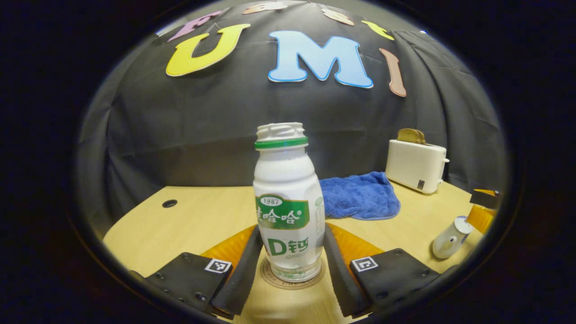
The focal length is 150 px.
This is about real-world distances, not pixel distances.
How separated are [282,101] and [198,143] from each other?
1.011 ft

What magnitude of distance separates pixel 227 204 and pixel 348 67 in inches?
25.85

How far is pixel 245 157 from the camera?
432 mm

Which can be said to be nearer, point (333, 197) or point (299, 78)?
point (333, 197)

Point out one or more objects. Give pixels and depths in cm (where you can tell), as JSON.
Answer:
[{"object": "teapot", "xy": [450, 238]}, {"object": "white bottle", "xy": [288, 198], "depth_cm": 9.1}, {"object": "round coaster", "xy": [269, 276]}]

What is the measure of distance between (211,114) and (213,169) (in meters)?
0.202

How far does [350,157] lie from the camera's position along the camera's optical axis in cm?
47.7

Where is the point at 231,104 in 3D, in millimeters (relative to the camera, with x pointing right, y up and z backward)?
(-174, 209, -380)

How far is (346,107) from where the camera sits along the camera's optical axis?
0.426 meters

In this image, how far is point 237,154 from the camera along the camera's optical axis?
0.426m

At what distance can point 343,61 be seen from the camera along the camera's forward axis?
0.372 m

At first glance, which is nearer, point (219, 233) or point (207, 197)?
point (219, 233)

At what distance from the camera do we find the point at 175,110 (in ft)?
1.146

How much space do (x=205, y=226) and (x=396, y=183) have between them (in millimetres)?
619

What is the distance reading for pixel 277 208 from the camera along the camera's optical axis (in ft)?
0.304

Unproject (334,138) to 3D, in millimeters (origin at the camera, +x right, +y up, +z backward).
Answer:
(151, 98, -450)

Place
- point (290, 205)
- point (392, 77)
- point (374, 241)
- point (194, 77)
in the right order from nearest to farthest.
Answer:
point (290, 205) → point (374, 241) → point (194, 77) → point (392, 77)

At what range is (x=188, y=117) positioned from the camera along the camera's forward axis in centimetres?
36.7
